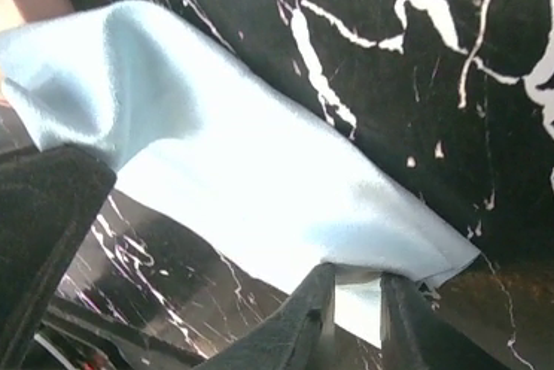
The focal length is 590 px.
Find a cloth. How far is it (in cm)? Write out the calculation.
Location: (121, 81)
Edges: (20, 28), (440, 283)
Size in the image = sqrt((440 - 20)^2 + (283 - 28)^2) = 491 px
Actual size: about 11.5 cm
Depth = focal length * actual size / size in the image = 590 * 11.5 / 491 = 13.8 cm
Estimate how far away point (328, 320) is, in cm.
11.3
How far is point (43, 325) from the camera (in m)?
0.484
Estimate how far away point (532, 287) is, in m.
0.124
